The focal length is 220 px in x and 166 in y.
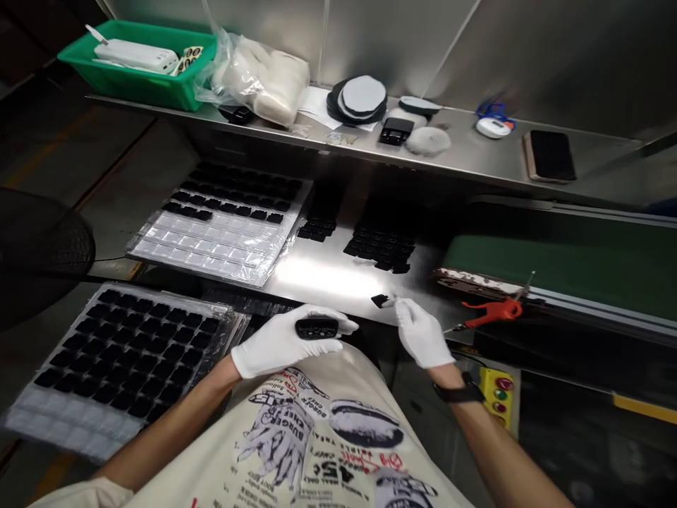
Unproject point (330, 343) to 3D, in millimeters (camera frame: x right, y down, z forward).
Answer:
(-11, 145, 268)

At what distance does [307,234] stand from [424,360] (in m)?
0.552

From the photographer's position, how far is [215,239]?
68.0 centimetres

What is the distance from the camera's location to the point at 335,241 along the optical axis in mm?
793

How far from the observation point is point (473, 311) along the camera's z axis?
77.8cm

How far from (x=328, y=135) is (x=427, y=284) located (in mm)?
646

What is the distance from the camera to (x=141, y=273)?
4.341 ft

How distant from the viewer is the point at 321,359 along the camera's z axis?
40.6 cm

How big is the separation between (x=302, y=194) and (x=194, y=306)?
0.643 metres

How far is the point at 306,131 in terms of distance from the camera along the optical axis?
16.64 inches

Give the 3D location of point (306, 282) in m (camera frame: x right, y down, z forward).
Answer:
(-0.109, 0.124, 0.709)

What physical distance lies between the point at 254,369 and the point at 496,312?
57.0 cm

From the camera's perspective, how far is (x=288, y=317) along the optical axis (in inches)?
10.85

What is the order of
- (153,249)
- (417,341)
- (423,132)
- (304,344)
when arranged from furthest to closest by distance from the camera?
(153,249) > (423,132) > (417,341) > (304,344)

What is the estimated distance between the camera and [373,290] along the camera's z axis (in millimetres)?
745

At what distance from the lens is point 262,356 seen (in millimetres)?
254

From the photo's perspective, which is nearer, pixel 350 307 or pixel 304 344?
pixel 304 344

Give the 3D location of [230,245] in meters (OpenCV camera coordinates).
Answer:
(-0.357, -0.035, 0.679)

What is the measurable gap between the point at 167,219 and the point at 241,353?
703mm

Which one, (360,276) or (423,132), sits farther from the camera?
(360,276)

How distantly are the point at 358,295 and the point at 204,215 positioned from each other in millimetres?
631

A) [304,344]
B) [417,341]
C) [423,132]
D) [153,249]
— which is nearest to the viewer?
[304,344]

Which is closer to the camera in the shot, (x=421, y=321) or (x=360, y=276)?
(x=421, y=321)
